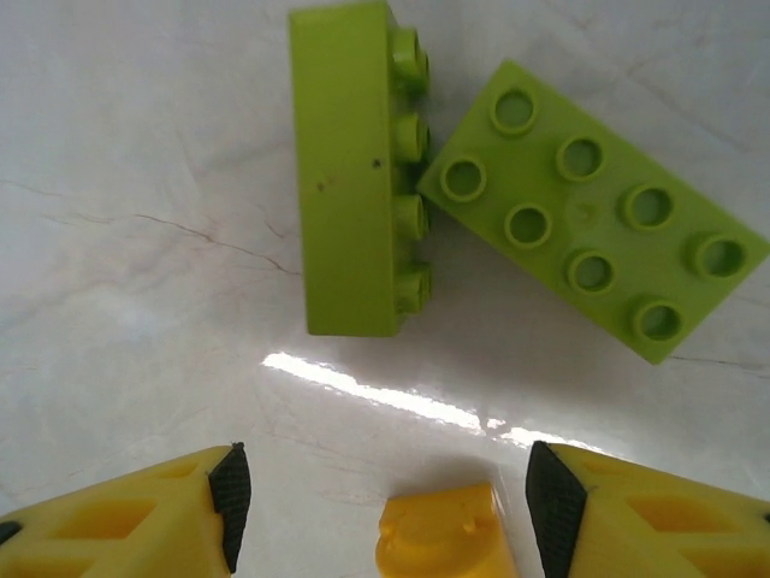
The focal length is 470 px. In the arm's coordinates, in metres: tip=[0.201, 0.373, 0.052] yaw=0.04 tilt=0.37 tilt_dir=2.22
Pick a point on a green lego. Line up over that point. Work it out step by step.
Green lego: pixel (638, 249)
Going straight down, the gripper lands at: (417, 395)
Gap right in the picture ≈ 0.048 m
Gap up in the picture ≈ 0.042 m
Picture right, in the arm's axes = (cos(yaw), sin(yaw)) = (cos(0.04), sin(0.04)) = (0.999, 0.040)
Picture up, in the arm's axes = (-sin(yaw), cos(yaw)) = (-0.040, 0.999)
Move = gap right × picture right + gap up × picture up = 0.048 × (0.999, 0.040) + 0.042 × (-0.040, 0.999) = (0.046, 0.044) m
Target = tip + move = (0.201, 0.373) + (0.046, 0.044) = (0.247, 0.417) m
Length of the move = √(0.046² + 0.044²) = 0.064 m
Lined up to begin with (within 0.02 m)? 0.064 ≥ 0.02, so no
